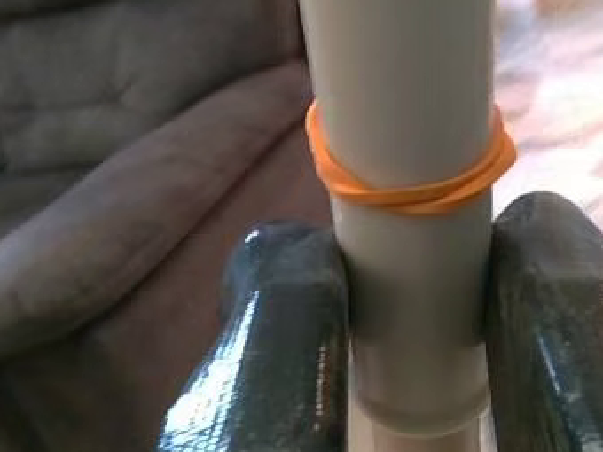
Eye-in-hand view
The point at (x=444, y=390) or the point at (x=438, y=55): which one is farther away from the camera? The farther one is the point at (x=444, y=390).
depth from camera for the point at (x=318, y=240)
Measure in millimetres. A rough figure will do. Around 90 millimetres.
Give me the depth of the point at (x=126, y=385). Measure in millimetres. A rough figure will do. 872 millimetres or so.
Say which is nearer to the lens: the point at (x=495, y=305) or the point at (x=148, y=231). The point at (x=495, y=305), it seems.
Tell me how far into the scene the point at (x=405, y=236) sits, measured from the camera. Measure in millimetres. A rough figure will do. The point at (x=405, y=236) sits about 83 millimetres away.
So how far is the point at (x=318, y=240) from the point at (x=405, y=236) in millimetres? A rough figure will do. Roughly 12 millimetres in a straight line.
